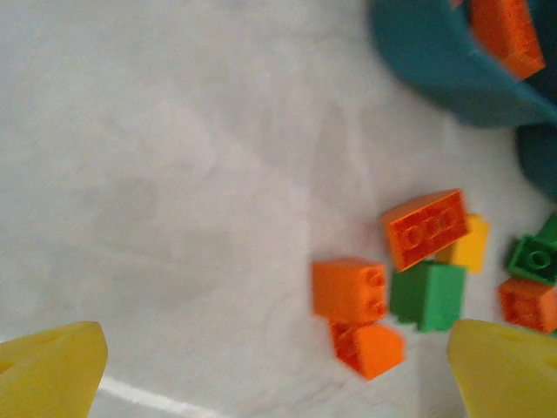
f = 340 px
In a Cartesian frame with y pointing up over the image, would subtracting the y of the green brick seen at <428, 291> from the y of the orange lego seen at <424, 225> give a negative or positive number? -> positive
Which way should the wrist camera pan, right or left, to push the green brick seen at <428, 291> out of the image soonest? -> left
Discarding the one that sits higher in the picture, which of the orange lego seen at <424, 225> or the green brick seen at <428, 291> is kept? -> the green brick
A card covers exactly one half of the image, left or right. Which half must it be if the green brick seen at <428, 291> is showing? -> left
